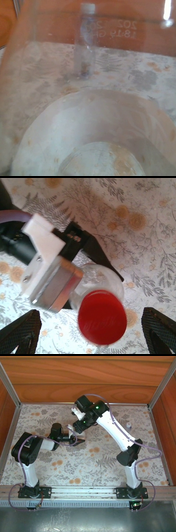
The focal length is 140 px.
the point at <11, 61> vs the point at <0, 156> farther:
point at <11, 61>
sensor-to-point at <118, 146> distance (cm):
22.8
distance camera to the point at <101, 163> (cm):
20.5
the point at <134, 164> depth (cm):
20.4
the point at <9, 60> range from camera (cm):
43.9
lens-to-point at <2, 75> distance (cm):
38.6
